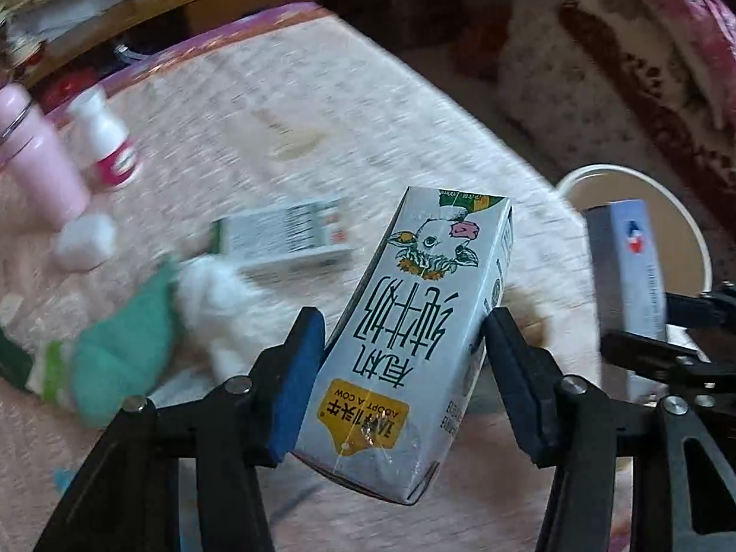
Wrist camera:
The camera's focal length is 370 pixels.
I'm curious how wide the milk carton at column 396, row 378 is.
The milk carton at column 396, row 378 measures 47 mm across.
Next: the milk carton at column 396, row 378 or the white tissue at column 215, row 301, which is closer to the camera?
In this photo, of the milk carton at column 396, row 378 and the white tissue at column 215, row 301, the one closer to the camera is the milk carton.
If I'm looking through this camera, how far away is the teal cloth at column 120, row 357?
The teal cloth at column 120, row 357 lies at roughly 169 mm from the camera.
